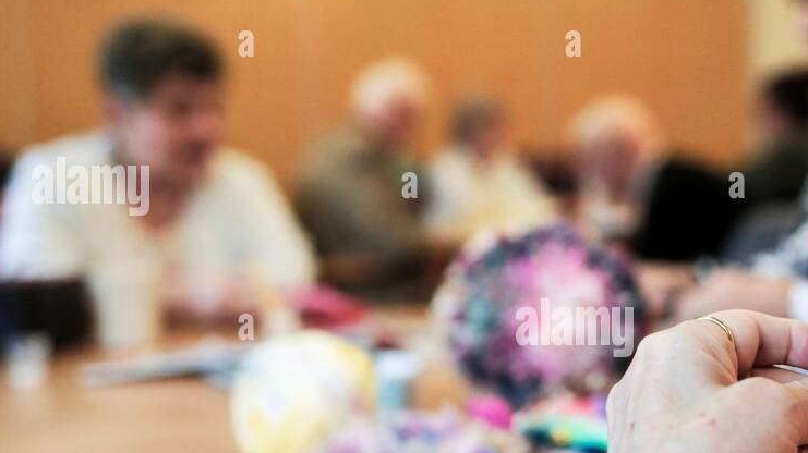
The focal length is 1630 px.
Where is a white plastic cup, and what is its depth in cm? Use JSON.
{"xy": [125, 303], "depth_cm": 188.1}
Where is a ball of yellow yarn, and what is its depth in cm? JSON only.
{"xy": [297, 401], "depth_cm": 119.6}
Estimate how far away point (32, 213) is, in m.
2.017
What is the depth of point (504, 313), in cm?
139.6
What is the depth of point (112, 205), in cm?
216.1
